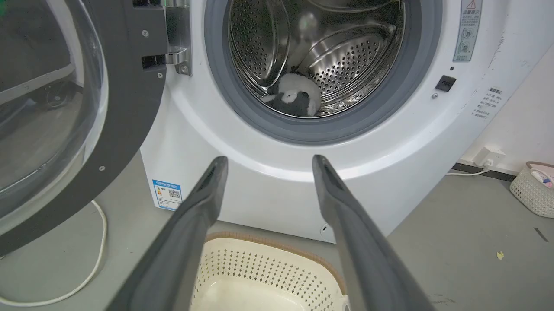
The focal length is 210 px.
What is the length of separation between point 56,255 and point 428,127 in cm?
81.7

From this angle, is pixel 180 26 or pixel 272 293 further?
pixel 272 293

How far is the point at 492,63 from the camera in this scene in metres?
0.273

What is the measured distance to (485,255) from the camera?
652 mm

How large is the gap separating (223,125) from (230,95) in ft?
0.214

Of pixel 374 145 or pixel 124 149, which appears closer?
pixel 124 149

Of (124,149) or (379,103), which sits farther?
(379,103)

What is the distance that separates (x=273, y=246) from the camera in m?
0.412

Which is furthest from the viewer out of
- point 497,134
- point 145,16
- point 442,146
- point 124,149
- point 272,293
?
point 497,134

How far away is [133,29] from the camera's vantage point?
0.242 meters

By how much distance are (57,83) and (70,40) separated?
1.96 inches

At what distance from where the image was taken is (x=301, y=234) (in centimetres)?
56.1

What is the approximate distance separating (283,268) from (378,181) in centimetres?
26.5

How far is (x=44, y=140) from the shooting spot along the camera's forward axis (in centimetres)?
23.8

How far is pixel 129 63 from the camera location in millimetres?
256

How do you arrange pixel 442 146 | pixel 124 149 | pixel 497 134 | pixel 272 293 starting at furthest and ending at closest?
pixel 497 134
pixel 272 293
pixel 442 146
pixel 124 149

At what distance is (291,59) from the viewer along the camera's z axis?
2.243ft

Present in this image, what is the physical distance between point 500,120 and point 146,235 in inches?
53.59

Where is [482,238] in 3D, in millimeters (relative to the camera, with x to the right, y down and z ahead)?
(739, 313, 704)

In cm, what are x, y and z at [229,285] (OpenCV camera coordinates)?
(-9.9, 30.7, 46.9)

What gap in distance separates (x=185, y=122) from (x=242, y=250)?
278 millimetres

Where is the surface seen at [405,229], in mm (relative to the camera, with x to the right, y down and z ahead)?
(437, 264, 685)

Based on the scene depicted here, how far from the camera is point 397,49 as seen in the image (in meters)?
0.334
